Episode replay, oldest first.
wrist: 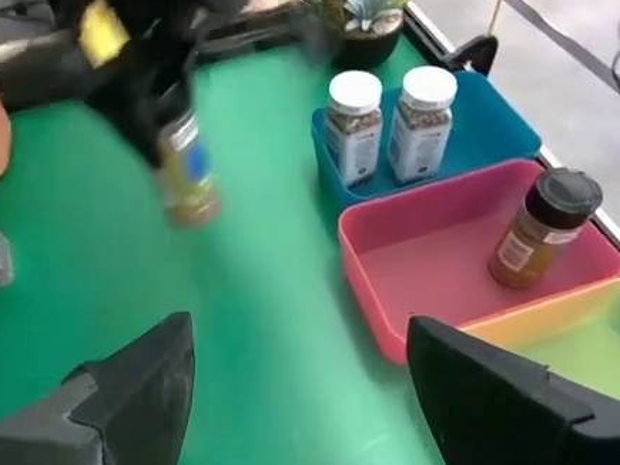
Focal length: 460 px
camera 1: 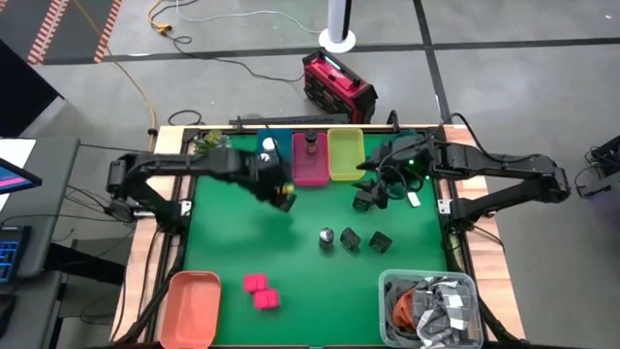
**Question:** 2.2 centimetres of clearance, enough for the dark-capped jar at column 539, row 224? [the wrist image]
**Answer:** no

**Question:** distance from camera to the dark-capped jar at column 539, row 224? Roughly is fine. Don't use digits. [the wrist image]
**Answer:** thirty-four centimetres

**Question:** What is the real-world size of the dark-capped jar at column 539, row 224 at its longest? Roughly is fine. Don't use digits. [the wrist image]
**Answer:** eleven centimetres

